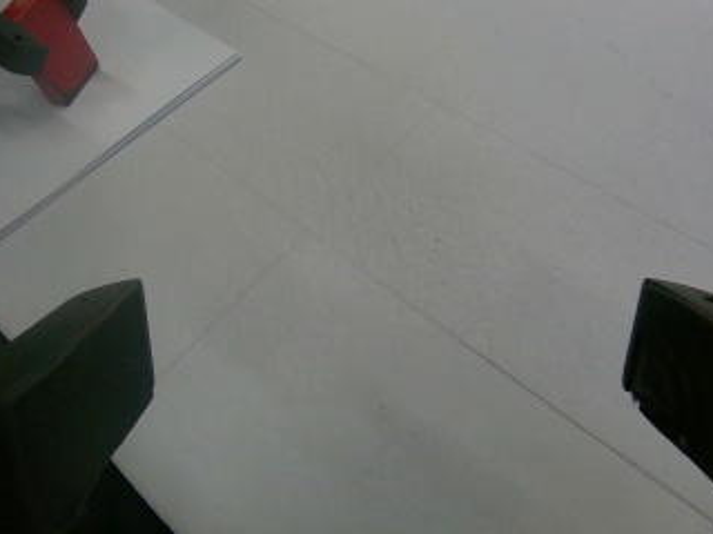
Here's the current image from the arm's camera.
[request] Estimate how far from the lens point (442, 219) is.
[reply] 20 cm
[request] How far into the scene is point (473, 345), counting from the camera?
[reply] 17 cm
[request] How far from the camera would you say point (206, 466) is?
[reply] 16 cm
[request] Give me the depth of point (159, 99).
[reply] 23 cm
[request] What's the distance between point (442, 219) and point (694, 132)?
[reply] 12 cm
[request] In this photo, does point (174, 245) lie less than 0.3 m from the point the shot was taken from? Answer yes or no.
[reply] Yes
